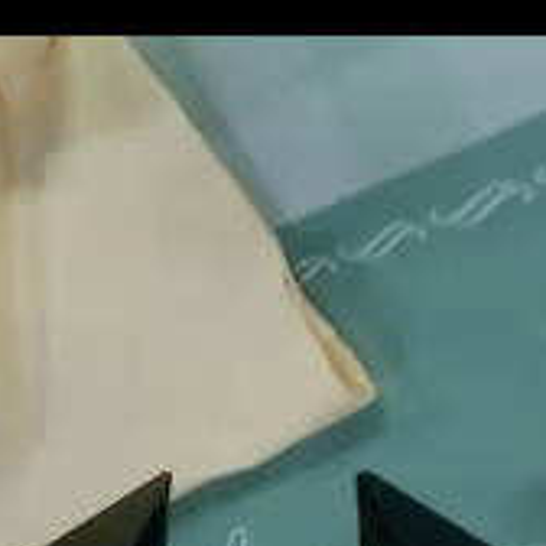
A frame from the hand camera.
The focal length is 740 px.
**Question:** Do you think the spot at (248,164) or the spot at (443,76) is closer to the camera?
**Answer:** The spot at (443,76)

**Question:** Estimate depth: the spot at (258,183). [m] Roughly is fine.
**Answer:** 0.28m

**Question:** So how far away from us is the spot at (245,112) in this picture? [m] Roughly is fine.
**Answer:** 0.28m

**Question:** In this photo, does the spot at (271,92) lie less than 0.5m from the point the shot was taken from?
**Answer:** Yes

**Question:** Give an estimate of the distance between the spot at (271,92) and the spot at (248,164). [m] Roughly is fine.
**Answer:** 0.03m

